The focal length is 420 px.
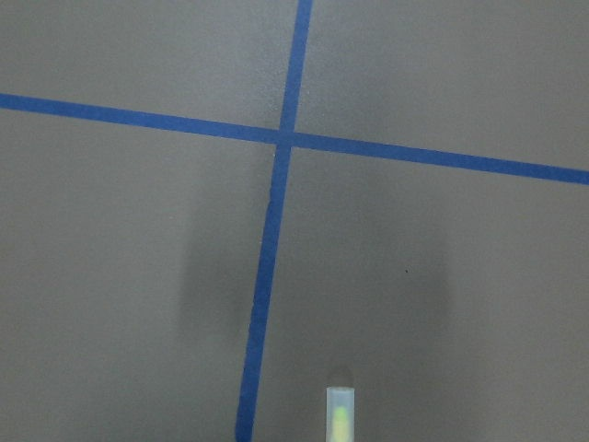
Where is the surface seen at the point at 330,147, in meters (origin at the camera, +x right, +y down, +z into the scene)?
(0.022, -0.044, 0.261)

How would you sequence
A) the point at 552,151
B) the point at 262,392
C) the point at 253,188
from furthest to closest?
the point at 552,151 > the point at 253,188 > the point at 262,392

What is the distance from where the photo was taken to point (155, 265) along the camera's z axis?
237 mm

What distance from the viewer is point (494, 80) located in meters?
0.281

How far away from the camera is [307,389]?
0.228m

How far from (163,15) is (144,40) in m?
0.022

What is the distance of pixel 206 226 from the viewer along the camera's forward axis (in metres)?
0.244

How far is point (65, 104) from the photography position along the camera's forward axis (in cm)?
25.5

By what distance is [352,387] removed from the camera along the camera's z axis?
0.230 m

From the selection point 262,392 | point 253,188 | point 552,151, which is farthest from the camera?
point 552,151

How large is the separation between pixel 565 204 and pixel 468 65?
109 millimetres

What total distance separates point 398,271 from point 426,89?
12.0 centimetres

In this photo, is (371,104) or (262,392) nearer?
(262,392)

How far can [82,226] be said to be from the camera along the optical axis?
239 mm

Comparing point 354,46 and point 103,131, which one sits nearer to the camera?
point 103,131

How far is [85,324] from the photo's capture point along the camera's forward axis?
8.97 inches

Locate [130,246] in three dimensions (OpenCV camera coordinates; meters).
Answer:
(-0.093, 0.015, 0.239)

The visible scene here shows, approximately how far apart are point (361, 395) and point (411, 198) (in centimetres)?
11.7

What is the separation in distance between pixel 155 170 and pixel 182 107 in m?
0.044

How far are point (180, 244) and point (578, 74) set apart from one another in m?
0.285

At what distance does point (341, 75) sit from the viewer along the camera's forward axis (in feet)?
0.895

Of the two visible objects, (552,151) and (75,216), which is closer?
(75,216)

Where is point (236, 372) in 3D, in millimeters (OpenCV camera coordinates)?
(-31, 82, 228)
